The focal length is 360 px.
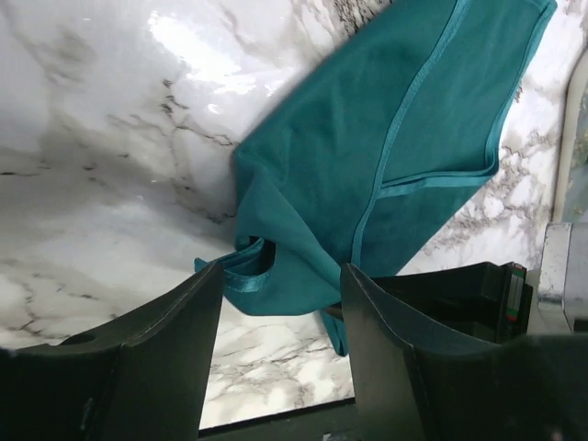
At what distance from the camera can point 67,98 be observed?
0.129 metres

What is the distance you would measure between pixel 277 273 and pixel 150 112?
0.103 meters

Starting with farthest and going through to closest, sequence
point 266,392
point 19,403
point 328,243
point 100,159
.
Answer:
point 266,392, point 328,243, point 100,159, point 19,403

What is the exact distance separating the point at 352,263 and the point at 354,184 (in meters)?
0.071

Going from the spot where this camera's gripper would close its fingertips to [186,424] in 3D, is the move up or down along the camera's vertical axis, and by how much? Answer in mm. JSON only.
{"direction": "down", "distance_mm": 36}

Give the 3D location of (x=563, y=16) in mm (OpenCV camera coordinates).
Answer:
(241, -188, 321)

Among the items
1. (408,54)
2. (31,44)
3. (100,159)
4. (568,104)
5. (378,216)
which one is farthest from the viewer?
(568,104)

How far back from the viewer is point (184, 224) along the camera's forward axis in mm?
184

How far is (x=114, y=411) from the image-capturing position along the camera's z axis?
61 mm

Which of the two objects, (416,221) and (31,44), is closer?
(31,44)

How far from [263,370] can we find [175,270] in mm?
144

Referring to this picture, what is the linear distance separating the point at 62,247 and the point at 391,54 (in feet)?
0.644

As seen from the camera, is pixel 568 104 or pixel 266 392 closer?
pixel 266 392

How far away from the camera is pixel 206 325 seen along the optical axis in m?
0.118

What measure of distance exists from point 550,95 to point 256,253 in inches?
15.36

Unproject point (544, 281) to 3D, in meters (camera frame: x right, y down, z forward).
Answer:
(0.101, 0.023, 0.145)

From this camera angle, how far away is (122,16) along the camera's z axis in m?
0.128

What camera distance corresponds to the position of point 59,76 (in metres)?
0.125

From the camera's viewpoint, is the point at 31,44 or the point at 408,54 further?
the point at 408,54

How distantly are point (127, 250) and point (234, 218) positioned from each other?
0.190 feet

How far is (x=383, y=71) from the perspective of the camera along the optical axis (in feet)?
0.691

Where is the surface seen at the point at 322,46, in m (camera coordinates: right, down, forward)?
(0.014, -0.092, 0.184)

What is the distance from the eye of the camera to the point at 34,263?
5.88 inches

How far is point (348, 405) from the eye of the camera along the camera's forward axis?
455 millimetres

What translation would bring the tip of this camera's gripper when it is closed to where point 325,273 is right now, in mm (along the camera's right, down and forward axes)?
(24, 10, 64)

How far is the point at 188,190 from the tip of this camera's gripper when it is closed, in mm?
65

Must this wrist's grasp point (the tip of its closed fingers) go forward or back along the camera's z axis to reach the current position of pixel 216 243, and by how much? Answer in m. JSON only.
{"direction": "forward", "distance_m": 0.054}
